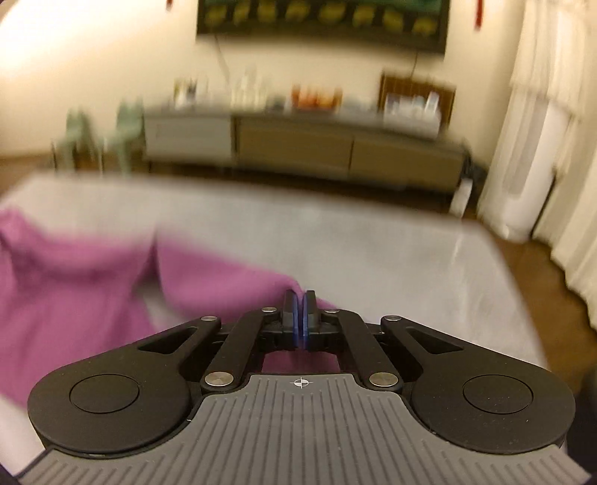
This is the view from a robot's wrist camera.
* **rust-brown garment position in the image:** not in view
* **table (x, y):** (372,254)
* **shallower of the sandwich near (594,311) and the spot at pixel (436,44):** not found
